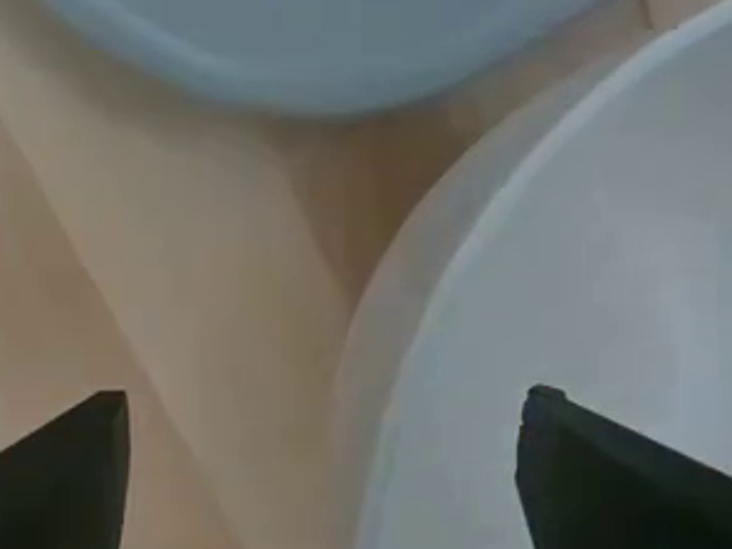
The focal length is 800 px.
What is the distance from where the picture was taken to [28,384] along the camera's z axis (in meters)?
0.145

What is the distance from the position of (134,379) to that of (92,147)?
4.5 cm

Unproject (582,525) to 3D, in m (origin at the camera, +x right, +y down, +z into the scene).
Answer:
(0.023, 0.027, 0.092)

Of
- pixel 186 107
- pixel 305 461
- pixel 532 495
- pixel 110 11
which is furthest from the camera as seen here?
pixel 305 461

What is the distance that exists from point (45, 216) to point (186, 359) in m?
0.039

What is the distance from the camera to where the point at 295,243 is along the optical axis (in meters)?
0.159

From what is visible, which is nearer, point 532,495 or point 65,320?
point 532,495

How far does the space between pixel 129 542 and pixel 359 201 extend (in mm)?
83

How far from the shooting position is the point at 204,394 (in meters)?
0.157

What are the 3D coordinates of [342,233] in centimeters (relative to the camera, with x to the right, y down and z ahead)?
(-0.5, -0.8, 16.2)

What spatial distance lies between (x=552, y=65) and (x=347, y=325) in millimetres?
67

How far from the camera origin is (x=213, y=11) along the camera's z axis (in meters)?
0.133

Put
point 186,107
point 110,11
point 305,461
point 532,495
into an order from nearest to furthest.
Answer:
point 532,495 → point 110,11 → point 186,107 → point 305,461

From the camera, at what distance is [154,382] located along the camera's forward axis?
0.154 metres

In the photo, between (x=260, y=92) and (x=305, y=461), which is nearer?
(x=260, y=92)

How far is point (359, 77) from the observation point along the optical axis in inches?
5.32

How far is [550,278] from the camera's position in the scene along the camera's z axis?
0.167 m

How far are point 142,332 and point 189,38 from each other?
0.185 feet

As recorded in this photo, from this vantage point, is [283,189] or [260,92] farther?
[283,189]

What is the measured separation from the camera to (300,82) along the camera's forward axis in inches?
5.16

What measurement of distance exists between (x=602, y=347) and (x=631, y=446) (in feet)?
0.293

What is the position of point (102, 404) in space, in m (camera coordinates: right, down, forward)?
(-0.033, 0.016, 0.095)

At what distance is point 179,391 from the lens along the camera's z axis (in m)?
0.156
